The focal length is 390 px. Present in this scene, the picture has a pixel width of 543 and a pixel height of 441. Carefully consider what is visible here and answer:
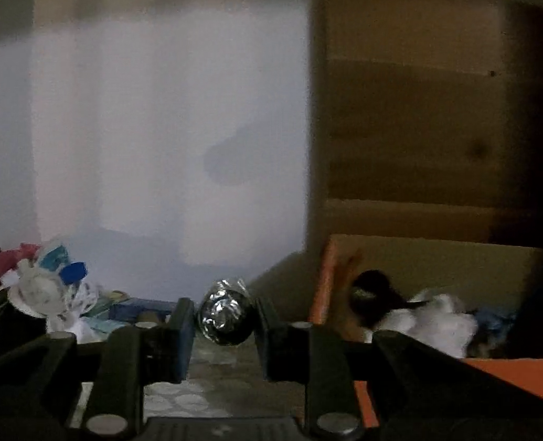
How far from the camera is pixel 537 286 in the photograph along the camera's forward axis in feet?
1.049

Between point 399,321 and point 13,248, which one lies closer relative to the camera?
point 399,321

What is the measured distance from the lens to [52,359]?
0.070m

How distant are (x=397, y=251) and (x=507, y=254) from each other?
0.110 metres

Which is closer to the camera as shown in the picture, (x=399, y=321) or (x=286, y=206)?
(x=399, y=321)

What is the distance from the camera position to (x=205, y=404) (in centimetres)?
26.7

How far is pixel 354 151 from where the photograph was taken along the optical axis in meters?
0.362

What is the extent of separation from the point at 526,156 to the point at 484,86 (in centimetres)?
8.5

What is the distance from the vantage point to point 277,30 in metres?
0.349

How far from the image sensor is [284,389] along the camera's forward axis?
0.288 m

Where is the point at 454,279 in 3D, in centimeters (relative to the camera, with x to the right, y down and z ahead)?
(17.1, 5.4, 33.4)

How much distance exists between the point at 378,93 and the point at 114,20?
11.33 inches

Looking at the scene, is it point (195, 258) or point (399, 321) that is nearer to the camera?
point (399, 321)

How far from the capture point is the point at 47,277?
1.056 ft

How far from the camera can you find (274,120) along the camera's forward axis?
14.53 inches

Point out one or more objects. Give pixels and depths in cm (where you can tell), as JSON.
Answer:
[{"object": "blue box", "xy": [137, 309], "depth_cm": 38.4}, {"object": "orange cardboard box", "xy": [535, 379]}, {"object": "wooden panel", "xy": [413, 111], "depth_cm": 35.0}]

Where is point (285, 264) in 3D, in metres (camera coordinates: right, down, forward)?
(0.015, 0.044, 0.399)

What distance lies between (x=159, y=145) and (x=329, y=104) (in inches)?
6.94
